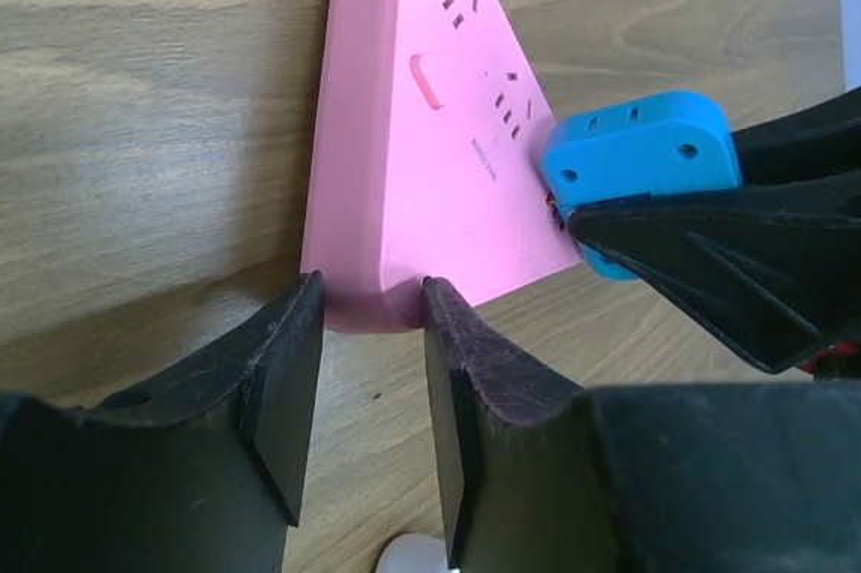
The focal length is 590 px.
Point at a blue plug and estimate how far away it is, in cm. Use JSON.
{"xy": [663, 144], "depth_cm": 16.8}
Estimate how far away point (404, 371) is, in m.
0.210
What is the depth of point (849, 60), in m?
0.597
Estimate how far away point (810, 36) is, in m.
0.520
